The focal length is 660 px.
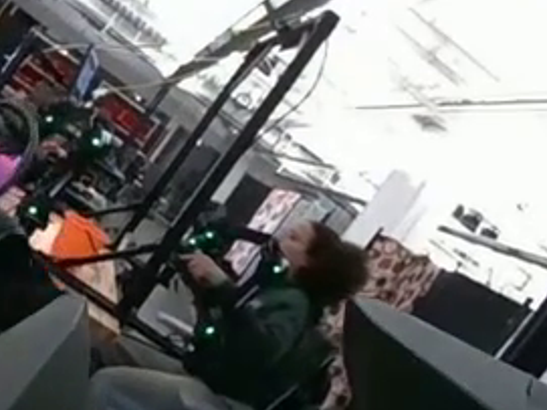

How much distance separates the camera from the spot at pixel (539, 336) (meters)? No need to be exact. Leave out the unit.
0.74
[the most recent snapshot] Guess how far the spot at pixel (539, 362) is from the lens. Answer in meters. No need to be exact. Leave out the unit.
0.74
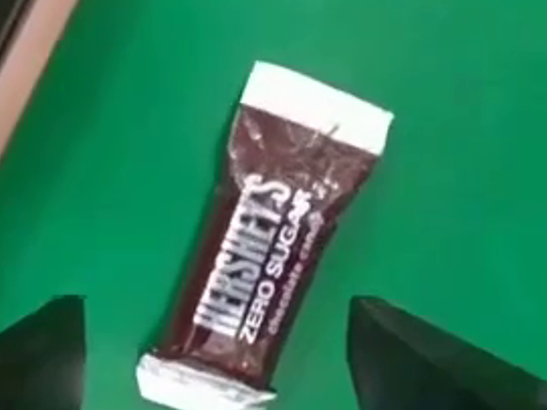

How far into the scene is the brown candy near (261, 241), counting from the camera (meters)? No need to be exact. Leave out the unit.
0.14
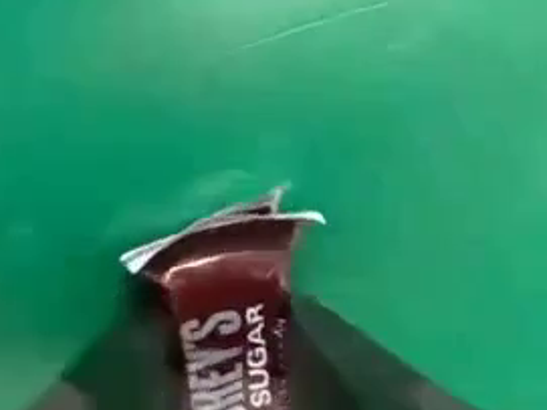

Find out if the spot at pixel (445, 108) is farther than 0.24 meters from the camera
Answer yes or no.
No.
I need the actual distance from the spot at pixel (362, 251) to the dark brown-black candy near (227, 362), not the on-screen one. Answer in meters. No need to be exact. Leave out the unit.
0.03
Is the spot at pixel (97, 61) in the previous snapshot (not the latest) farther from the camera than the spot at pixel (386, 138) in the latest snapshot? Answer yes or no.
Yes.
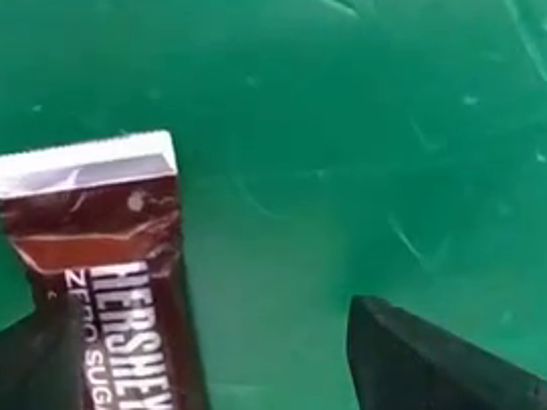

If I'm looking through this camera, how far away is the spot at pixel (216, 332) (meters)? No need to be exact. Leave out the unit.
0.12
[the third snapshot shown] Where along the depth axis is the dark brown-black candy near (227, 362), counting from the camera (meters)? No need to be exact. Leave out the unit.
0.10
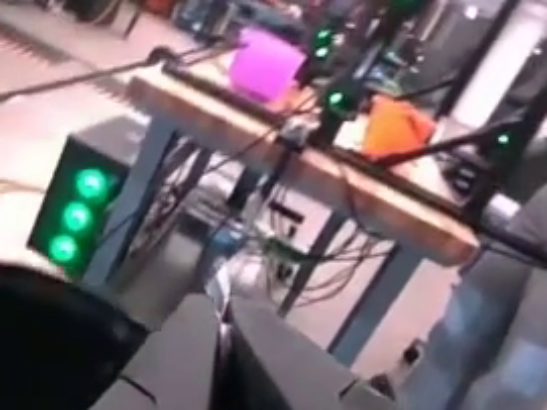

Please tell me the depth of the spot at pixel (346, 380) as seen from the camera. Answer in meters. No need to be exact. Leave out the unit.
0.08
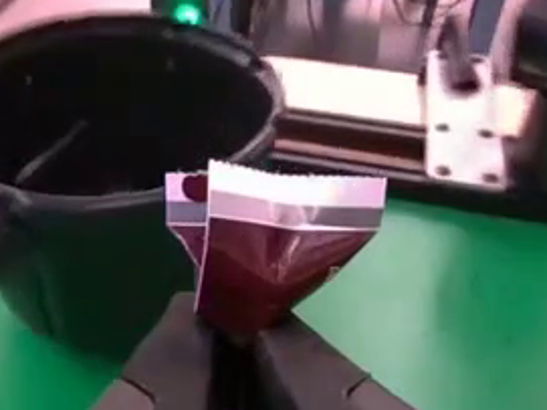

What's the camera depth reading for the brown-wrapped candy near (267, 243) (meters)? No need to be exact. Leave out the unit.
0.08
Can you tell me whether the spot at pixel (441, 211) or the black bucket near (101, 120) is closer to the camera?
black bucket near (101, 120)
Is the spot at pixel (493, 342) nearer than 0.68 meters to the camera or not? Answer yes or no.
Yes.
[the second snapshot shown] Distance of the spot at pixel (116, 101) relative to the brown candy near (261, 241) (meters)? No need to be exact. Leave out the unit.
0.04
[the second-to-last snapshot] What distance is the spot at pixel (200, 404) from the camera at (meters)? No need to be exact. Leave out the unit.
0.07
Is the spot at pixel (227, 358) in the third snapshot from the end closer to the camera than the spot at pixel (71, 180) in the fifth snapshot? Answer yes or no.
Yes.
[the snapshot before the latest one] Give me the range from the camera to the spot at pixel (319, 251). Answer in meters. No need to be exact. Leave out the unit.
2.53
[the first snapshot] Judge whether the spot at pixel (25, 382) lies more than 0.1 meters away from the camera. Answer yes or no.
No.
